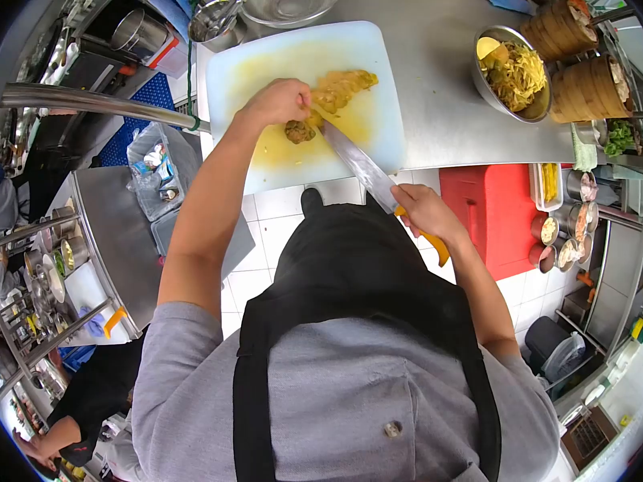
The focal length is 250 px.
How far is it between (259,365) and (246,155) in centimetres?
26.8

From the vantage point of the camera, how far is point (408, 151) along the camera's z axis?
0.471 meters

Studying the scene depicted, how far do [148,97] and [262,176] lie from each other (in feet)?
5.319

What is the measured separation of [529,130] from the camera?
0.410 metres

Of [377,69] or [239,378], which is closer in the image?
[239,378]

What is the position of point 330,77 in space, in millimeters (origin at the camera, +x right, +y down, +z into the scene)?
(15, -317, 402)

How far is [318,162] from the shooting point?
45.6cm

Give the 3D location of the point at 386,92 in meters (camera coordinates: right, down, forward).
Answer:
(0.127, -0.290, 0.409)

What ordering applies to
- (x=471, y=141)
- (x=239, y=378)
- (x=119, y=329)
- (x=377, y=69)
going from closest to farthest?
(x=239, y=378), (x=377, y=69), (x=471, y=141), (x=119, y=329)

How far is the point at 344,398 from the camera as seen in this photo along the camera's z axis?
0.504ft

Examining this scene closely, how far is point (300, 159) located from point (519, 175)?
813 millimetres

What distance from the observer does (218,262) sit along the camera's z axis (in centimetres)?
30.9

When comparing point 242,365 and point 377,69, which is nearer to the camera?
point 242,365

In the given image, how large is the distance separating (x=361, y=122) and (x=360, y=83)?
0.081 metres

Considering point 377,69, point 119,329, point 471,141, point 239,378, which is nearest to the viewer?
point 239,378

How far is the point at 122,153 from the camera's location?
1365 millimetres

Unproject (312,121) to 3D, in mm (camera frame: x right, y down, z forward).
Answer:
(-19, -225, 429)

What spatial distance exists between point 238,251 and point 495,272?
120.6 cm

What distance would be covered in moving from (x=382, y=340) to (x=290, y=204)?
3.901 ft

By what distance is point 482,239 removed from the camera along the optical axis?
828 millimetres

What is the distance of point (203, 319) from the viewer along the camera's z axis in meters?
0.222

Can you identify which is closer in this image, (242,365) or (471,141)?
(242,365)

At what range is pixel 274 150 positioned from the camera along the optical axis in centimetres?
45.2
